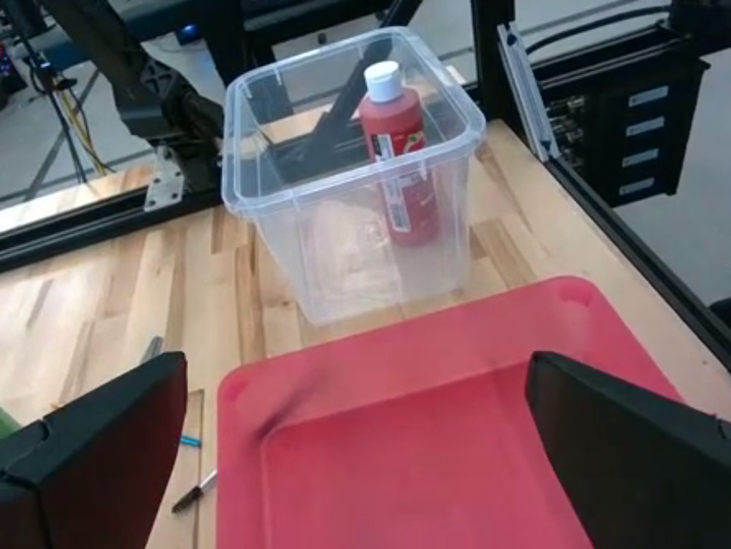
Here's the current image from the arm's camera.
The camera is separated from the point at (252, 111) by fifty-three centimetres.
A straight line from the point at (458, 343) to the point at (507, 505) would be eleven centimetres long.
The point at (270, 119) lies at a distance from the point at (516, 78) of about twenty-six centimetres.
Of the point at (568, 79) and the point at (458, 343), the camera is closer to the point at (458, 343).
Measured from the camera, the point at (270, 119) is fifty-six centimetres away.
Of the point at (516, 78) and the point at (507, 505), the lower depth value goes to the point at (507, 505).
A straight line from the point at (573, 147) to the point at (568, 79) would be nine centimetres long.
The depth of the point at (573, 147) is seventy centimetres.
